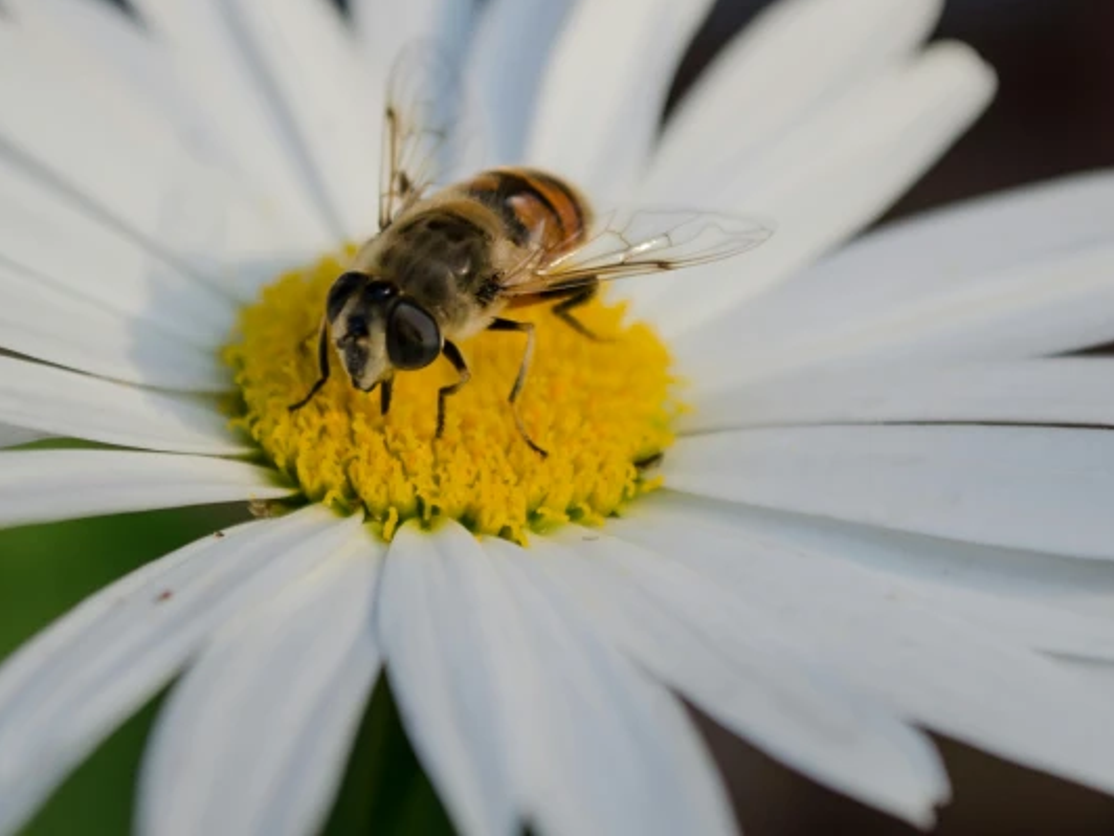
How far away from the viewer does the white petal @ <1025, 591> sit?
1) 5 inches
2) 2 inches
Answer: 1) 5 inches
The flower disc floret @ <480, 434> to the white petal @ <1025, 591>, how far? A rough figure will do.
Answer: 1 inch
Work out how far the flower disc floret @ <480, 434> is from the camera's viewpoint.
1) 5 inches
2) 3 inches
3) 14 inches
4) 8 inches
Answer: 1) 5 inches
